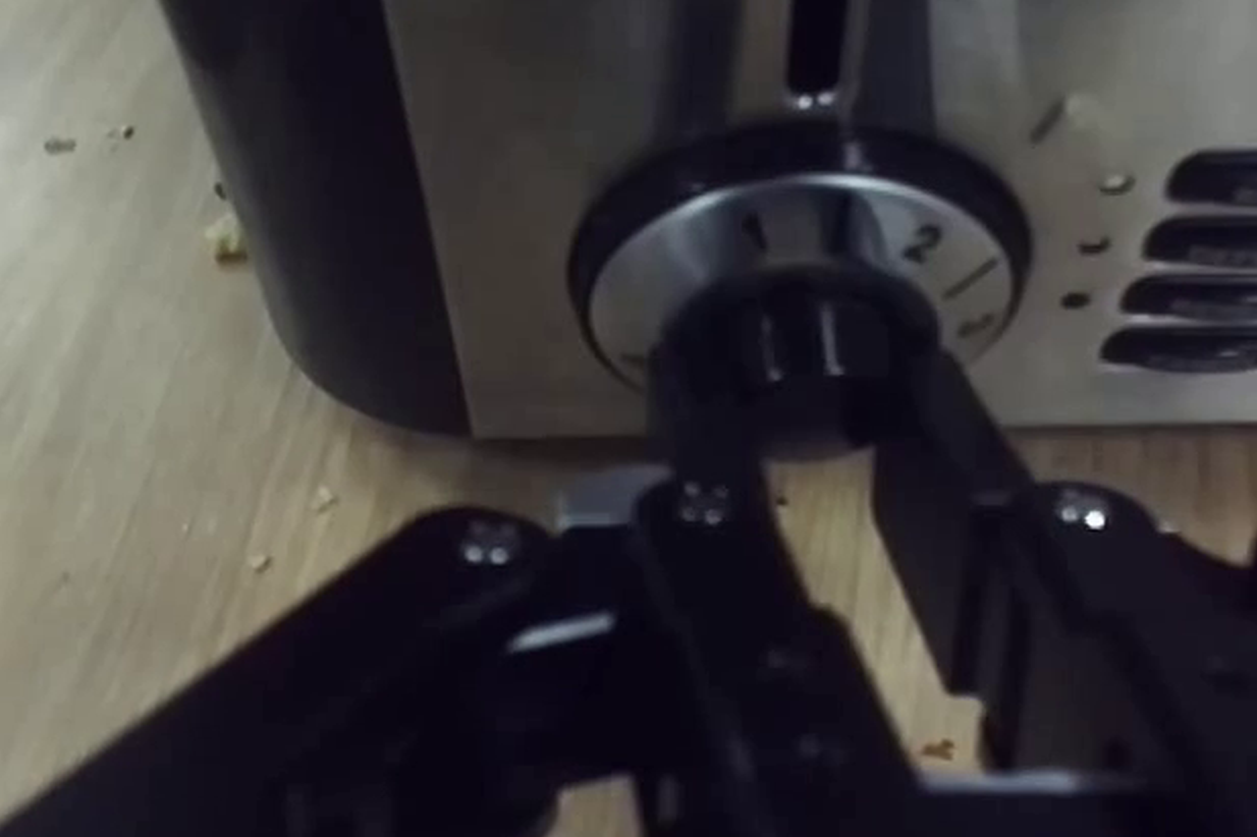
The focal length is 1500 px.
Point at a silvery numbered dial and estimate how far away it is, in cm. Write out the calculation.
Location: (648, 269)
Endpoints: (569, 259), (1026, 222)
Span in pixels = √((1026 - 569)² + (259 - 222)²) = 458 px
Physical span ≈ 4.8 cm
Depth = focal length × physical span / span in pixels = 1500 × 4.8 / 458 = 15.7 cm
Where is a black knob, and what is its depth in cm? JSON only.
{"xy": [809, 328], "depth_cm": 15.3}
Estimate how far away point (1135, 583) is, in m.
0.113
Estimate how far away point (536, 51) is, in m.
0.143
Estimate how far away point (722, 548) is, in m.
0.121
